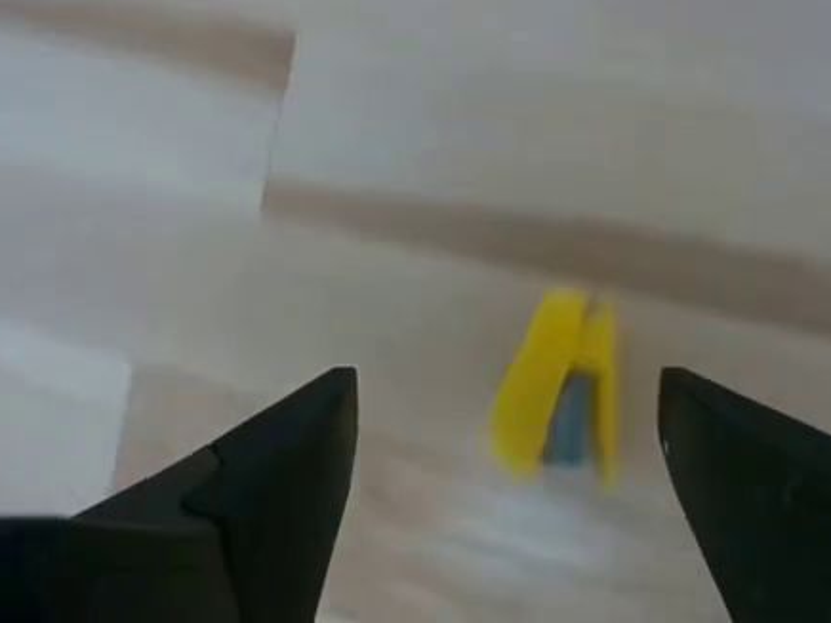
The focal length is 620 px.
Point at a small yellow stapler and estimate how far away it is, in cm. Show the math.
Pixel: (557, 391)
Opposite edges: (500, 385), (618, 385)
Size in the image = 618 - 500 = 118 px
Physical size ≈ 2.4 cm
Distance from the camera = focal length × physical size / size in the image = 620 × 2.4 / 118 = 12.6 cm
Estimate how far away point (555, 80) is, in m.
0.139
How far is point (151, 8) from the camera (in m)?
0.157
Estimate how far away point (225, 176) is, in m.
0.154
